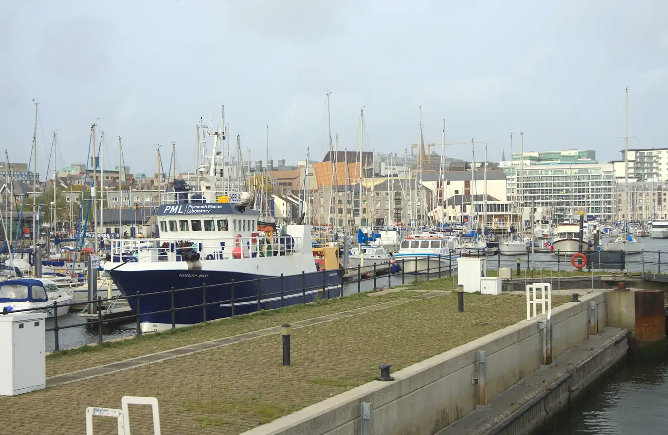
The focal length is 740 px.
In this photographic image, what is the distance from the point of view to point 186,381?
12.1 metres

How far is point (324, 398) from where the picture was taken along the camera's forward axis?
10732 mm

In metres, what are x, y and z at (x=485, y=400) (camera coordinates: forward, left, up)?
(14.47, -2.96, -3.57)

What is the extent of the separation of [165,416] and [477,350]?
692 centimetres

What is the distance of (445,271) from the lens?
4057cm

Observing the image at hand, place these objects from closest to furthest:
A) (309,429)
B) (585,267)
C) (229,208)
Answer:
(309,429), (229,208), (585,267)

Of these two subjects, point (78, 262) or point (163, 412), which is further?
point (78, 262)

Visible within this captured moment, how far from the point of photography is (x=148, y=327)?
27.6 metres

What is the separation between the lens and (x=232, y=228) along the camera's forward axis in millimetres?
31729

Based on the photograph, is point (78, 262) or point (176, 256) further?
point (78, 262)

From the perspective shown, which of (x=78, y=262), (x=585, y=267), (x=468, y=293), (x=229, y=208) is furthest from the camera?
(x=78, y=262)

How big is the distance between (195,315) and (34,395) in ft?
55.6

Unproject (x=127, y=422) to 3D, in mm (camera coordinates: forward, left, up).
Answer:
(6861, 1928, -1912)

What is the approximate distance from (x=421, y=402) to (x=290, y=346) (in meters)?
3.22

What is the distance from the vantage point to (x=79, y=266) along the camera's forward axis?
56.9m

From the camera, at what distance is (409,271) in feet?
191

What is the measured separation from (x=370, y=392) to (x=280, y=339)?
252 inches

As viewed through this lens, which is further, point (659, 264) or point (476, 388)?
point (659, 264)

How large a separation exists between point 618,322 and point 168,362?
1931cm

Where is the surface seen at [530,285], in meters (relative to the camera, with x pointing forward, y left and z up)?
(21.07, -5.57, -1.94)

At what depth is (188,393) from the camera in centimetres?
1111

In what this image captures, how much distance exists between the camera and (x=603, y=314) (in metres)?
27.2

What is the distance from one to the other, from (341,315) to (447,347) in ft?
22.1
